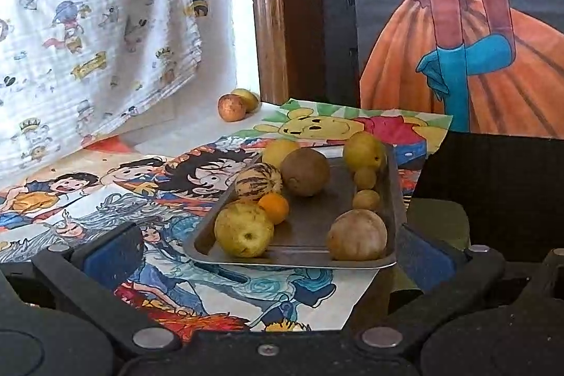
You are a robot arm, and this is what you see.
**Does a 10 cm opening suffice to grasp the yellow-green fruit at (242, 225) across its width? True or false?**
True

**Does the brown kiwi-like fruit at (306, 173) measure less than 3 cm from side to side? True or false?**
False

**Figure out whether the brown kiwi-like fruit at (306, 173) or the metal tray is nearer the camera. Tell me briefly.**
The metal tray, by the look of it.

